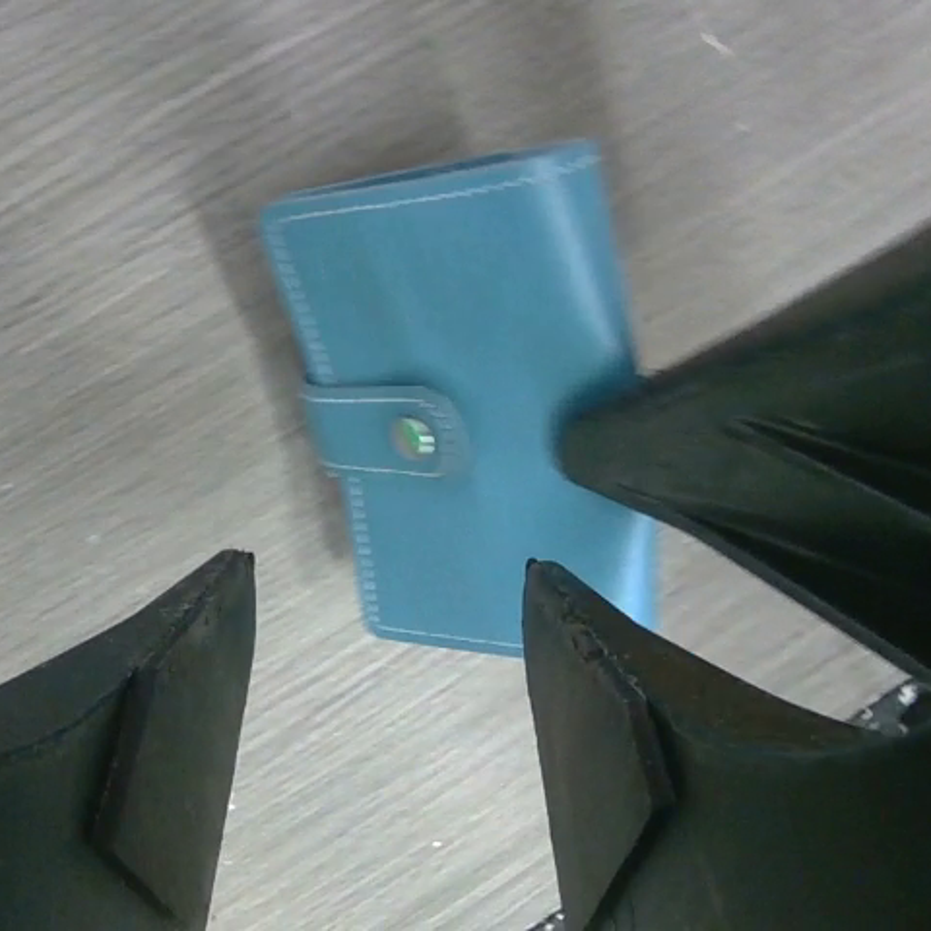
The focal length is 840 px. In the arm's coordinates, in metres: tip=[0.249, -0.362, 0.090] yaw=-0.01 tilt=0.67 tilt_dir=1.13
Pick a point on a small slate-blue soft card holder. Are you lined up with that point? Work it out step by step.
Small slate-blue soft card holder: pixel (449, 276)
Going straight down, the gripper lands at: (301, 470)
Offset right in the image ≈ 0.017 m
Offset up in the image ≈ 0.050 m
Image right, in the arm's axes = (cos(yaw), sin(yaw)) = (cos(-0.01), sin(-0.01)) = (1.000, -0.010)
Image up, in the arm's axes = (-sin(yaw), cos(yaw)) = (0.010, 1.000)
Move = offset right × image right + offset up × image up = 0.017 × (1.000, -0.010) + 0.050 × (0.010, 1.000) = (0.018, 0.050) m
Goal = tip + move = (0.249, -0.362) + (0.018, 0.050) = (0.267, -0.312) m
Distance to move = √(0.018² + 0.050²) = 0.053 m
Lined up (within 0.02 m)? 0.053 ≥ 0.02, so no
